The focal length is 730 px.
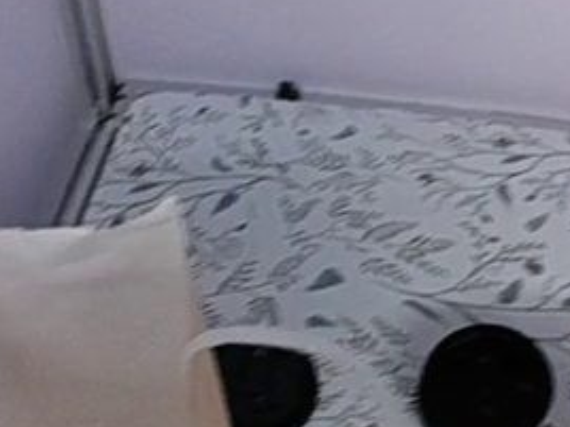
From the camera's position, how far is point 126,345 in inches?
13.29

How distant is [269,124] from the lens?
69.2 cm

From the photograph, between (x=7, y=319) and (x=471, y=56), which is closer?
(x=7, y=319)

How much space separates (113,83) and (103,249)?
50.9 centimetres

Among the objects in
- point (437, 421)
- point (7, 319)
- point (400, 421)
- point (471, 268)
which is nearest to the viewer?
point (7, 319)

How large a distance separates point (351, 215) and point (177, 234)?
0.352 metres

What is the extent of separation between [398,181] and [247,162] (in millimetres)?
138

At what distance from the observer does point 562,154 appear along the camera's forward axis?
660 millimetres

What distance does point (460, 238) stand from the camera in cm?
59.9

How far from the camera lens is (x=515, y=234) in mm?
599

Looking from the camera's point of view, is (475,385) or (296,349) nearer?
(475,385)

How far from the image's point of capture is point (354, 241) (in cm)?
60.0

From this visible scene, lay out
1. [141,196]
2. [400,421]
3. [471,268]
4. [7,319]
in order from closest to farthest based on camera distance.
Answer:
1. [7,319]
2. [400,421]
3. [471,268]
4. [141,196]

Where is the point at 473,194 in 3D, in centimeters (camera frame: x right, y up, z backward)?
(16.7, 1.8, -62.9)

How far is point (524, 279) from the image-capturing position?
0.571 m

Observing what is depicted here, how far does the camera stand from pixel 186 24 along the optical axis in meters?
0.696

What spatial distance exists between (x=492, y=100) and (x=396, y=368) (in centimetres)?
32.0

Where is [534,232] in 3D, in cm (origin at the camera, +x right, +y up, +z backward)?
(21.5, -1.5, -60.1)

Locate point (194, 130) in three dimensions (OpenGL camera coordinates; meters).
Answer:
(-0.087, 0.079, -0.688)

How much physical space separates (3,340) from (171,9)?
0.443 metres

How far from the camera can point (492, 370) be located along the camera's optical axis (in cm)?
47.0

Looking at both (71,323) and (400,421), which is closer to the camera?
(71,323)

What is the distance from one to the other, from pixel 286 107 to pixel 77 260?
44.7 centimetres
